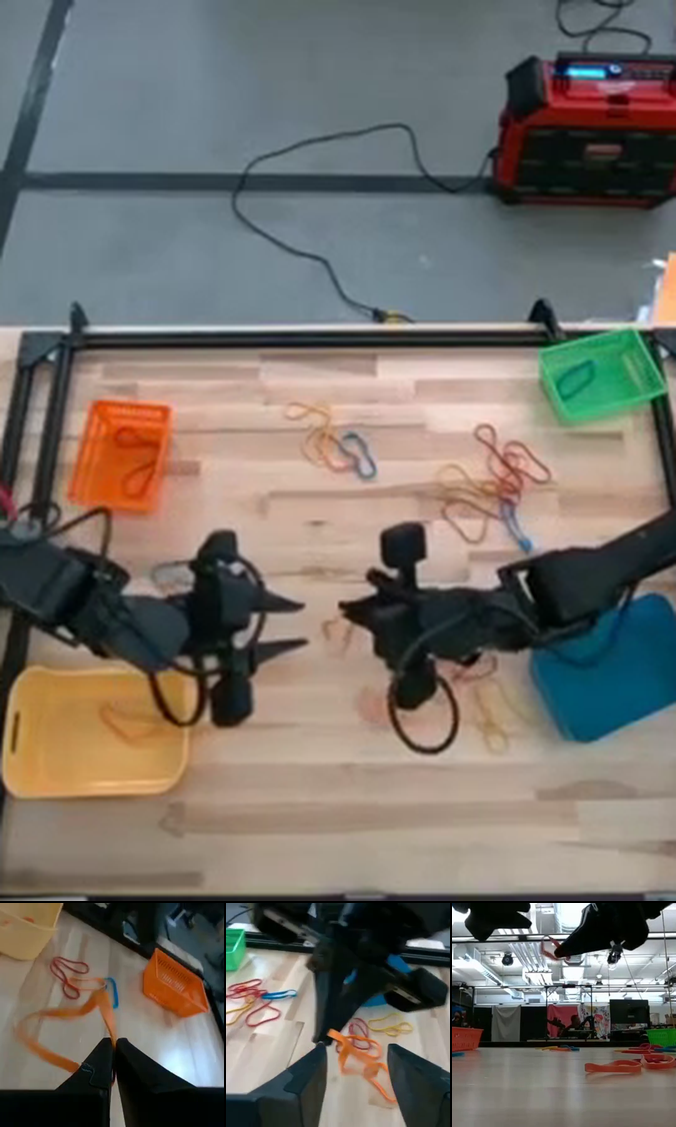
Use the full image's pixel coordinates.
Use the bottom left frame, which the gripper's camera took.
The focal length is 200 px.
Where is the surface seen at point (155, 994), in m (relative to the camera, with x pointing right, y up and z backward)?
(0.092, 0.043, -0.435)

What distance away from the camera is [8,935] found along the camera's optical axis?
0.251m

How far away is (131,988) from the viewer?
1.412ft

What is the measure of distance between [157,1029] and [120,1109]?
0.184 m

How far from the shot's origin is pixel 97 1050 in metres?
0.087

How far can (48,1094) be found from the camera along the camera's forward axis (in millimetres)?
35

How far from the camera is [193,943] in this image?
3.750 meters

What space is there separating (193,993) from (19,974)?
1.314 feet

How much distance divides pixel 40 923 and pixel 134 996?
0.229 meters

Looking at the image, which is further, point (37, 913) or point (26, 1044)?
point (37, 913)

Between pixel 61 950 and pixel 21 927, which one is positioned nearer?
pixel 21 927

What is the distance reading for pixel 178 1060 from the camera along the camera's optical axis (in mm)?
394

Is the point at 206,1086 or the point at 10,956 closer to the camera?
the point at 10,956

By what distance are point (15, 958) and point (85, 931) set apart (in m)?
0.198

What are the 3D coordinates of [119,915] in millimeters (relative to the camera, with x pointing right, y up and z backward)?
(17, 229, -463)

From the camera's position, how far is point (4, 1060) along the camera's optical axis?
215mm

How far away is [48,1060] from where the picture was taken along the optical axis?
0.804 ft
